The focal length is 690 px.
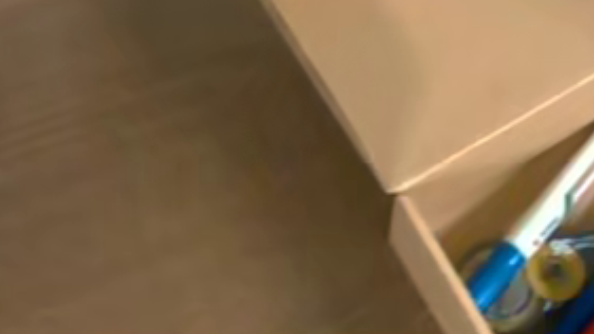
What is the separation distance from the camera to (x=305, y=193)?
360 mm

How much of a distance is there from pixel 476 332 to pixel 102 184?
0.718 feet

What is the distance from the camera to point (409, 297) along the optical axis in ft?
1.113

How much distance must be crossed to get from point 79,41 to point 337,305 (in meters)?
0.208

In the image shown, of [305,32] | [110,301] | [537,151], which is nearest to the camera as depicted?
[305,32]

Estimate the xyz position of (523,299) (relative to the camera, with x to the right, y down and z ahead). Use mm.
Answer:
(108, 63, 320)

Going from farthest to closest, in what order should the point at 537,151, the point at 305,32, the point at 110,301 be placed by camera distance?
the point at 110,301, the point at 537,151, the point at 305,32

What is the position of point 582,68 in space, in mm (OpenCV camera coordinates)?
(113, -39, 260)

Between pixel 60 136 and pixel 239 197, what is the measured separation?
0.105 metres

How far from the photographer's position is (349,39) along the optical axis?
0.282 meters

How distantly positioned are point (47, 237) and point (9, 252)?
0.066 feet

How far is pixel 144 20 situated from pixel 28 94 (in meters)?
0.075

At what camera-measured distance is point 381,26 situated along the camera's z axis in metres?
0.283

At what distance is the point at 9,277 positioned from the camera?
368 mm

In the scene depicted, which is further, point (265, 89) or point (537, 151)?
point (265, 89)

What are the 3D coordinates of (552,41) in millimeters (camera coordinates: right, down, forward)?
(104, -51, 267)

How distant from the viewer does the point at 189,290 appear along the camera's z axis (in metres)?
0.354

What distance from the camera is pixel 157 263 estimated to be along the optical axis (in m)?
0.360

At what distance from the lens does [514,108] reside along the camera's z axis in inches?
10.18

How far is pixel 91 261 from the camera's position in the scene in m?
0.365

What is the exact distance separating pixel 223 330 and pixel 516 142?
6.66 inches

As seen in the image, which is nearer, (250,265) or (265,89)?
(250,265)

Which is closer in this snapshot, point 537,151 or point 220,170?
point 537,151
